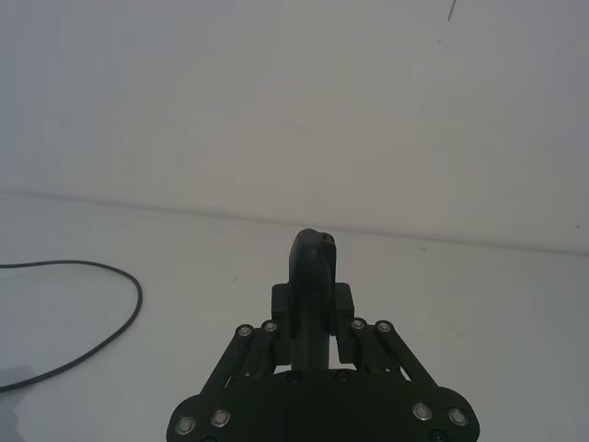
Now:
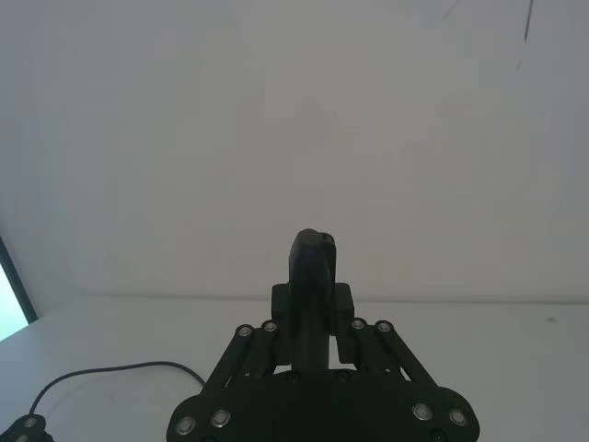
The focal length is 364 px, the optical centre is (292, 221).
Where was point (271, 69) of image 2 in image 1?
out of view
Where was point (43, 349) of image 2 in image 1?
out of view
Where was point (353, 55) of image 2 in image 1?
[323, 0]
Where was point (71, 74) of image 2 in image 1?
out of view
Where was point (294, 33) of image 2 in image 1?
out of view
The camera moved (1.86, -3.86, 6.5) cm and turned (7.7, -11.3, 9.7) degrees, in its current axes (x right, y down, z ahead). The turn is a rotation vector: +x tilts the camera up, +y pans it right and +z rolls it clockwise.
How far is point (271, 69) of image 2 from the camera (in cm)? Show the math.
Match in image 1: out of view, so can't triangulate
Depth ≈ 43.2 cm
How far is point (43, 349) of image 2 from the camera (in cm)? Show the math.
Match in image 1: out of view, so can't triangulate
Depth ≈ 49.4 cm
